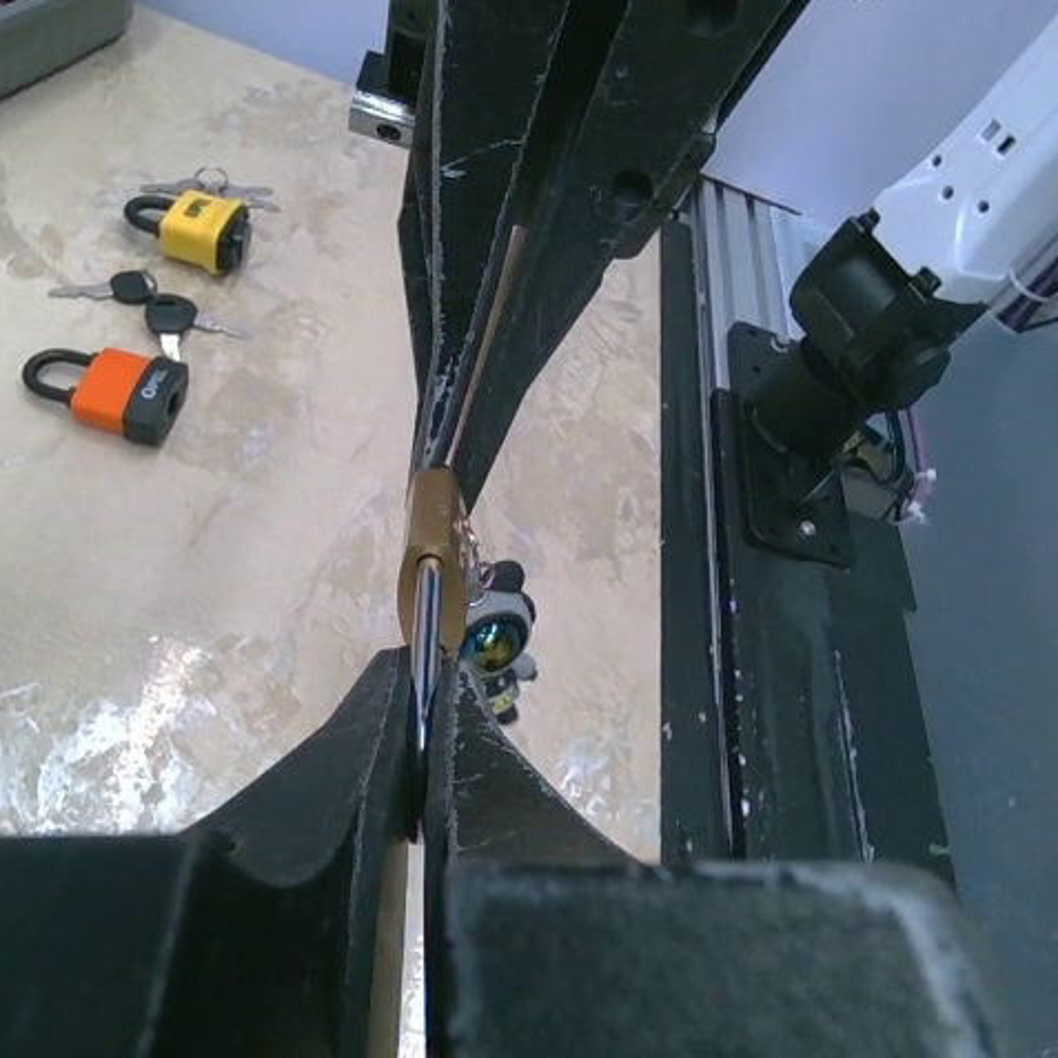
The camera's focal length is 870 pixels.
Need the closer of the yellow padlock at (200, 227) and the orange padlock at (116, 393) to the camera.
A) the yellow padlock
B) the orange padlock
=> B
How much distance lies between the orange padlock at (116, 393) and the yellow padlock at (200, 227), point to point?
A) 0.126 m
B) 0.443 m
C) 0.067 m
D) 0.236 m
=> A
